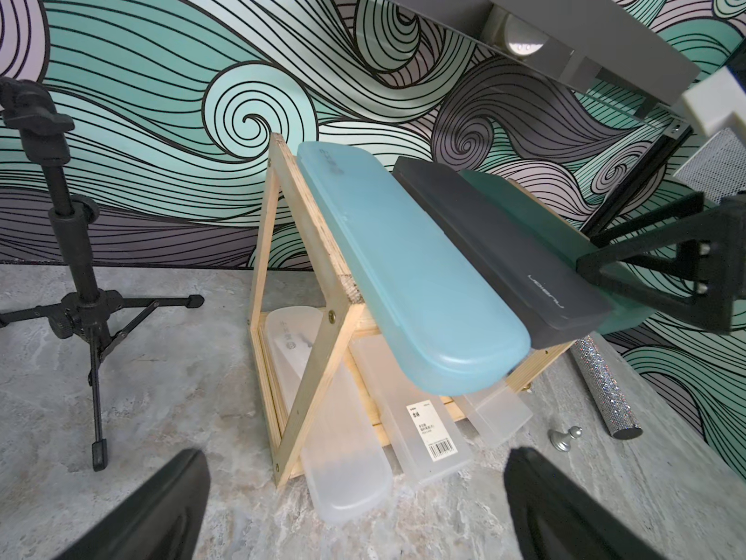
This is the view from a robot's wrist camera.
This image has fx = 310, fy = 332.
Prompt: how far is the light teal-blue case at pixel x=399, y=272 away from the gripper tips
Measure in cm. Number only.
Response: 10.0

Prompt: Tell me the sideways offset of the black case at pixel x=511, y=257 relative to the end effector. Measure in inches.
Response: right: 4.5

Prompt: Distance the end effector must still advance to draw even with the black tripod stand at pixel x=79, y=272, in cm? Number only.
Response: 16.2

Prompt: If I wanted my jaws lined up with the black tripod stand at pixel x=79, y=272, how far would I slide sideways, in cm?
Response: left: 21.7

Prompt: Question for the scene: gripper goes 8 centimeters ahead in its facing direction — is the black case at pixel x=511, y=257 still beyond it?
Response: yes

